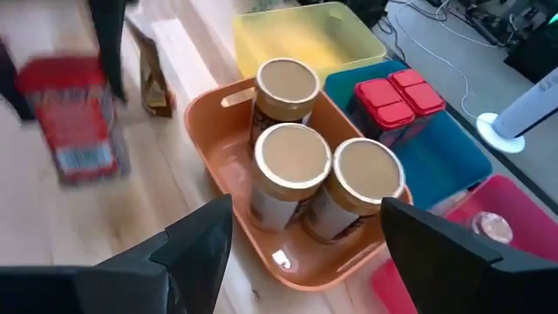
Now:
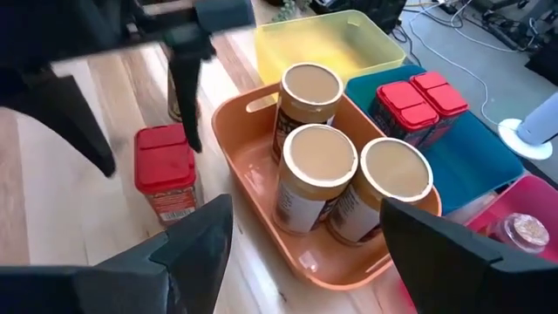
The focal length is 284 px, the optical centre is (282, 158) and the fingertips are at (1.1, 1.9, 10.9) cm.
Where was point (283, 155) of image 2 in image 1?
[255, 156]
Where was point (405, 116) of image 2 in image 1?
[382, 114]
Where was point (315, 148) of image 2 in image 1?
[287, 149]
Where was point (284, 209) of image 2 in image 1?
[258, 208]
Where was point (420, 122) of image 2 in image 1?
[396, 121]
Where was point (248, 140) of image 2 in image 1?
[223, 135]
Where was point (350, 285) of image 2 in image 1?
[323, 285]
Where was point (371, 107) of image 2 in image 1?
[350, 104]
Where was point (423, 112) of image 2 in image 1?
[399, 110]
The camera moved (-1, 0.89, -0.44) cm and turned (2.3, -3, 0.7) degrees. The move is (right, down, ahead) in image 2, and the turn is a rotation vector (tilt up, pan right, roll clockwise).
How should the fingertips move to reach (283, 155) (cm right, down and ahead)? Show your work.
Match in image 1: (255, 156)
Lens distortion: small
Corrected for the turn = (255, 156) rotated by (-2.3, 3, -0.7) degrees = (270, 168)
Disparity in x = 270 - 283 = -13 px
Pixels from centre = 270 - 282 = -12 px
Depth = (focal length * move right - pixels from centre * move ahead) / disparity = (284 * (-1) - (-12) * (-0.44)) / (-13) = (-284 - 5.28) / (-13) = -289.28 / (-13) = 22.3 cm
Right of the camera = (x - centre x) * depth / focal length = (283 - 282) * 22.3 / 284 = 0.1 cm
Down from the camera = (y - centre y) * depth / focal length = (155 - 158) * 22.3 / 284 = -0.2 cm
From the fingertips = (right, down, depth) - fingertips = (0.1, -0.2, 22.3) - (1.1, 1.9, 10.9) = (-1.0, -2.1, 11.4) cm
Between the fingers? no
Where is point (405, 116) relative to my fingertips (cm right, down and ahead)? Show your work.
Match in image 1: (382, 114)
Lens distortion: small
Corrected for the turn = (382, 114) rotated by (-2.3, 3, -0.7) degrees = (398, 124)
Disparity in y = 124 - 116 = 8 px, too small to triangulate
Estimated depth: about 29.8 cm
Right of the camera = (x - centre x) * depth / focal length = (405 - 282) * 29.8 / 284 = 12.9 cm
Down from the camera = (y - centre y) * depth / focal length = (116 - 158) * 29.8 / 284 = -4.4 cm
From the fingertips = (right, down, depth) - fingertips = (12.9, -4.4, 29.8) - (1.1, 1.9, 10.9) = (11.8, -6.3, 18.9) cm
Between the fingers? no
